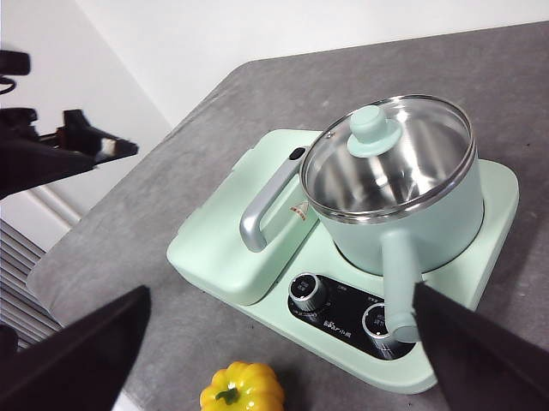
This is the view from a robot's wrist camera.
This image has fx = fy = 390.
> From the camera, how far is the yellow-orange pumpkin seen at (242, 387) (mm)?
361 mm
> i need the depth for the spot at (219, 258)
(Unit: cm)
44.0 cm
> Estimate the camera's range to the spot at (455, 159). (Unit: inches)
12.1 in
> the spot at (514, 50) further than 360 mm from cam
yes
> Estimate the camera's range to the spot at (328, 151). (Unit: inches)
15.7 in
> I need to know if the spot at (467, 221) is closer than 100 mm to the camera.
no
